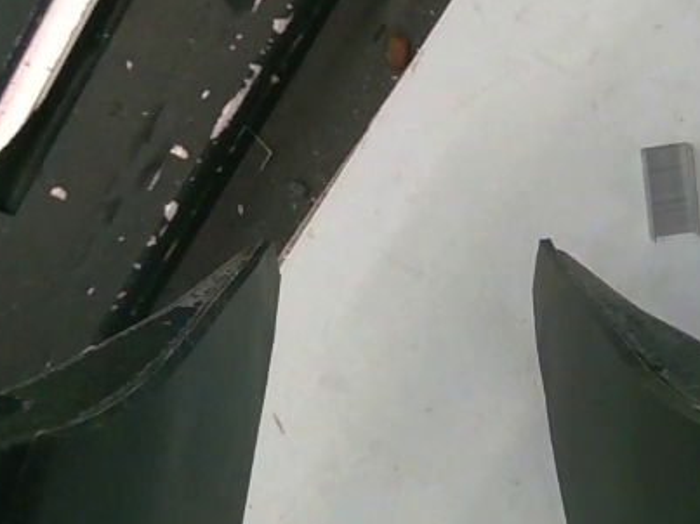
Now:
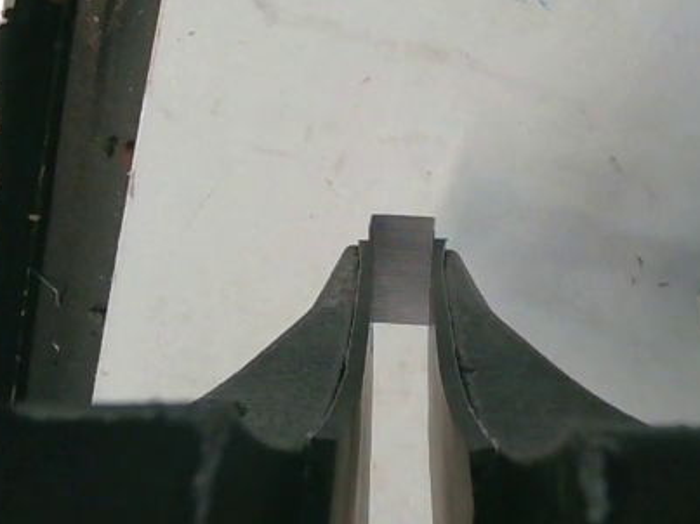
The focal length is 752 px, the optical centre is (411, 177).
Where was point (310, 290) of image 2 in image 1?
[541, 200]
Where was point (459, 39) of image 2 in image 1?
out of view
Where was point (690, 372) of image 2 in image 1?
out of view
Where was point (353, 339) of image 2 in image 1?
on the gripper
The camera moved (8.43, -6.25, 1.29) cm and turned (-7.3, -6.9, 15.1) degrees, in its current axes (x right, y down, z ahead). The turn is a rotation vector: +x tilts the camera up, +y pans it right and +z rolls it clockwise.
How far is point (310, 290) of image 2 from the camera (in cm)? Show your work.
In image 1: (541, 200)
Lens distortion: small
Without the rotation = (541, 200) rotated by (7.3, 6.9, -15.1) degrees = (626, 56)
Shift in x = 626 - 310 = 316 px
Pixels from centre = 626 - 411 = 215 px
Depth = (focal length * move right - pixels from centre * move ahead) / shift = (752 * 8.43 - 215 * 1.29) / 316 = (6339.36 - 277.35) / 316 = 6062.01 / 316 = 19.2 cm
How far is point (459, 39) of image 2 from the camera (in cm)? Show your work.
In image 1: out of view, so can't triangulate
Depth by eye ~ 16.9 cm
